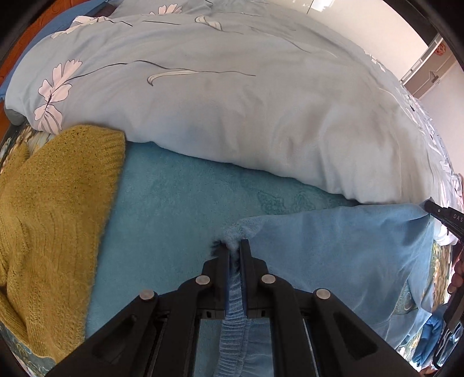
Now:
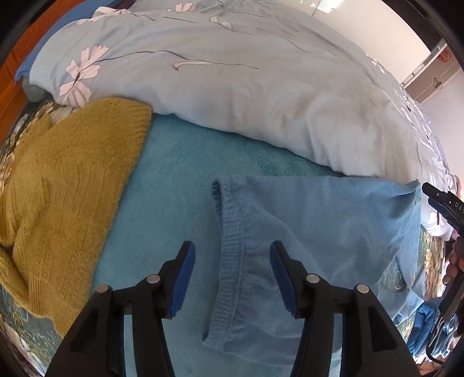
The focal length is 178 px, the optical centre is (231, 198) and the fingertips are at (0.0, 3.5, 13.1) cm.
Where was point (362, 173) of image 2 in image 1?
[378, 199]
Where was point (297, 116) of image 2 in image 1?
[307, 137]
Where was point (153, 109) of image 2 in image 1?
[126, 137]
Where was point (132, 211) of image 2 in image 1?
[114, 264]
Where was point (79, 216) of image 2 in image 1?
[60, 271]
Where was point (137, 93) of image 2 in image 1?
[108, 117]
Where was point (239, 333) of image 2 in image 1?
out of view
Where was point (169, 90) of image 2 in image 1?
[144, 112]
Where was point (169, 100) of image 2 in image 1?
[144, 125]
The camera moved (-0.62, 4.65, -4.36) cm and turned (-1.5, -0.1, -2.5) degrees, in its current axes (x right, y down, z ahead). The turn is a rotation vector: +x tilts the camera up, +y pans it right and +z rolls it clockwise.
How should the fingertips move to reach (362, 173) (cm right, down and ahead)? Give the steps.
Same point in image 1: (378, 199)
Lens distortion: too large to triangulate
Depth by eye ≈ 23.4 cm
Right of the camera ≈ 21.7 cm
Down from the camera ≈ -4.1 cm
From the fingertips = (right, down, depth) − fingertips = (21.7, -4.1, 23.4) − (0.0, 3.5, 13.1) = (21.7, -7.6, 10.3) cm
Would closing now pinch that exact spot? no
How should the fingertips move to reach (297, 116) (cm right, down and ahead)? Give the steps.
Same point in image 1: (307, 137)
Lens distortion: too large to triangulate
Depth by eye ≈ 21.1 cm
Right of the camera ≈ 9.0 cm
Down from the camera ≈ -11.2 cm
From the fingertips = (right, down, depth) − fingertips = (9.0, -11.2, 21.1) − (0.0, 3.5, 13.1) = (9.0, -14.7, 8.0) cm
Would closing now pinch that exact spot? no
